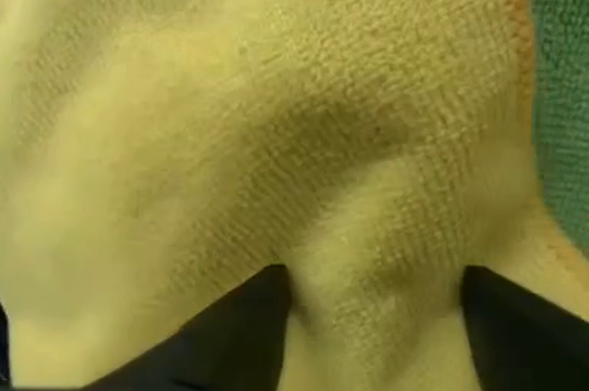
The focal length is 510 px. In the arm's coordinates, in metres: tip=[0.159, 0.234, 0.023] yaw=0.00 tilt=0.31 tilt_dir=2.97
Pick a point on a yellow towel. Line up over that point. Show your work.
Yellow towel: at (379, 309)
Spot straight below the gripper: (382, 291)
Error right in the picture ≈ 0.001 m
Error up in the picture ≈ -0.001 m
Picture right, in the arm's axes = (cos(yaw), sin(yaw)) = (cos(0.00), sin(0.00)) = (1.000, 0.000)
Picture up, in the arm's axes = (-sin(yaw), cos(yaw)) = (0.000, 1.000)
Move = error right × picture right + error up × picture up = 0.001 × (1.000, 0.000) + (-0.001) × (0.000, 1.000) = (0.001, -0.001) m
Target = tip + move = (0.159, 0.234) + (0.001, -0.001) = (0.160, 0.233) m
Distance to move = √(0.001² + (-0.001)²) = 0.001 m
Already lined up (within 0.02 m)? 0.001 < 0.02, so yes
